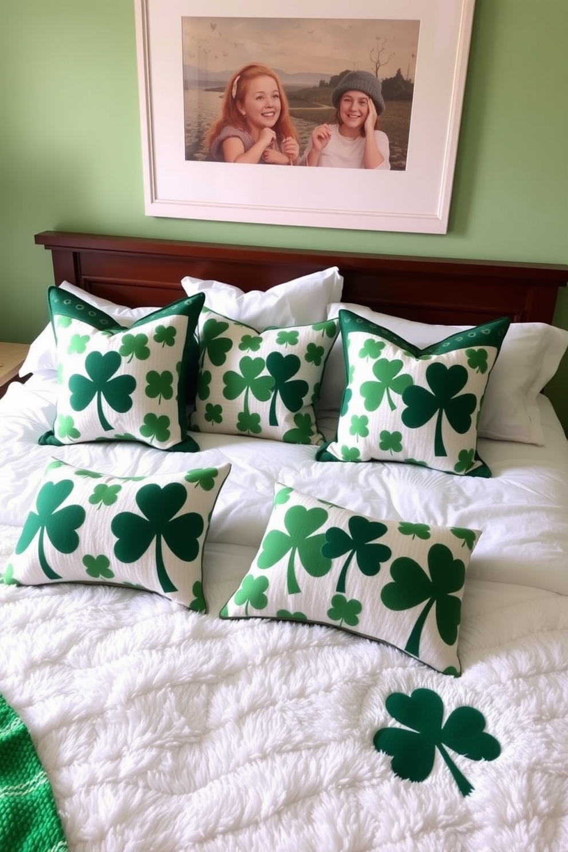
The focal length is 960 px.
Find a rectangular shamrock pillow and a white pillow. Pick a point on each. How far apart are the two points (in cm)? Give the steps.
Rectangular shamrock pillow: at (360, 578), depth ≈ 211.0 cm
White pillow: at (273, 301), depth ≈ 286.9 cm
Gap across the image ≈ 73.2 cm
Depth gap = 286.9 - 211.0 = 75.9 cm
Total distance = √(gap across the image² + depth gap²) = √(73.2² + 75.9²) = 105.4 cm
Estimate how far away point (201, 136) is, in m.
2.980
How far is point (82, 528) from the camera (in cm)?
220.8
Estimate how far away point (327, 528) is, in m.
2.163
